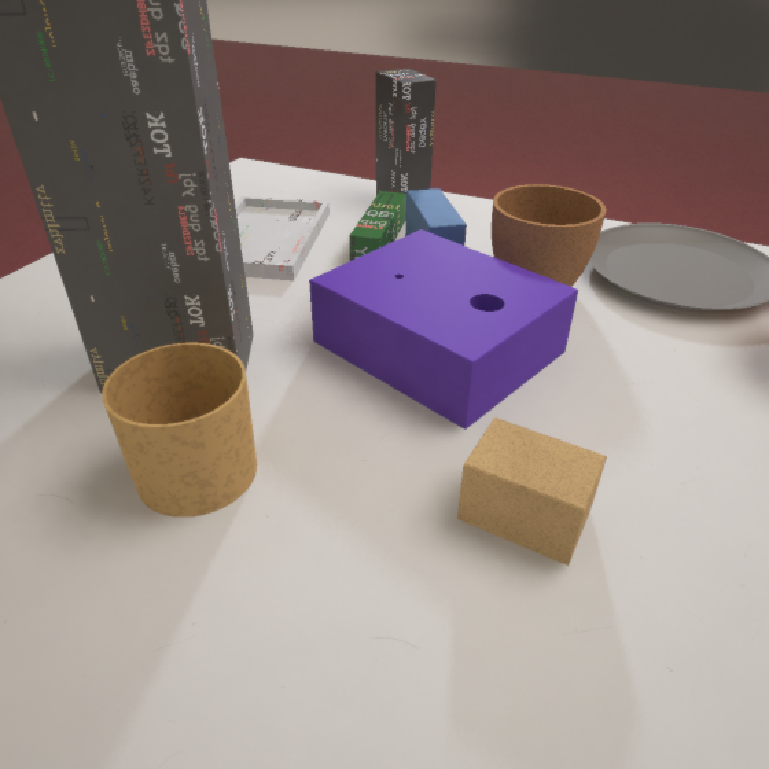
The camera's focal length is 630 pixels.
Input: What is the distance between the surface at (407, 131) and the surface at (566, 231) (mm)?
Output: 225
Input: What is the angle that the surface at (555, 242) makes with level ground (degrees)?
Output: 88
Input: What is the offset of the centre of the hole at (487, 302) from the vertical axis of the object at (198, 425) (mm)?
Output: 204
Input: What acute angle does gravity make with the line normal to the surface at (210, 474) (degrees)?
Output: 88
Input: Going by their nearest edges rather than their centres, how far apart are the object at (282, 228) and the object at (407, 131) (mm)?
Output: 63
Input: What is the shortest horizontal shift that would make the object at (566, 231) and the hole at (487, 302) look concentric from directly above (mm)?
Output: 134
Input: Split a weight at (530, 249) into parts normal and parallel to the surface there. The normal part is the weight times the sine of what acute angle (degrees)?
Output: 5
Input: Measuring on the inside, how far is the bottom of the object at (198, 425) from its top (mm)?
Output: 59
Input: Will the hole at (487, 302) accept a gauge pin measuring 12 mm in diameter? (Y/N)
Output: Y
